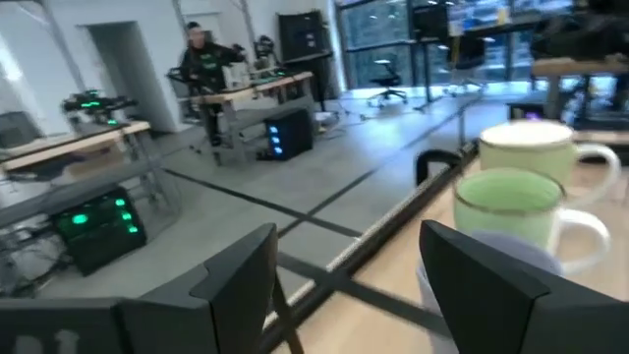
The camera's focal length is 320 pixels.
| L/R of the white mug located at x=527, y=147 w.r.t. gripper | right |
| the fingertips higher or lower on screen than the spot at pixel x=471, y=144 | lower |
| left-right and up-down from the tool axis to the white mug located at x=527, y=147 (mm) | right by 195; down by 21 |
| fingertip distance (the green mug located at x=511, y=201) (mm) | 222 |
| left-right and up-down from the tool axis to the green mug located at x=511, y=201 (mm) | right by 154; down by 53 |
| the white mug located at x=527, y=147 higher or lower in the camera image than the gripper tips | higher |
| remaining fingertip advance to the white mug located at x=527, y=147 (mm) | 208 |
